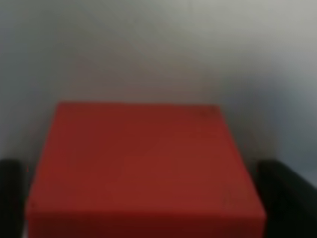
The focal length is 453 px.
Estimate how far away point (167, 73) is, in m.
0.116
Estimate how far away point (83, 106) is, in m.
0.117
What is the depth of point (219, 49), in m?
0.114
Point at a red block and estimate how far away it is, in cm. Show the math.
Location: (142, 169)
Endpoints: (36, 173), (247, 173)
Size in pixels = 247 - 36 = 211 px
Physical size ≈ 4.5 cm
Distance = focal length × physical size / size in pixels = 453 × 4.5 / 211 = 9.7 cm
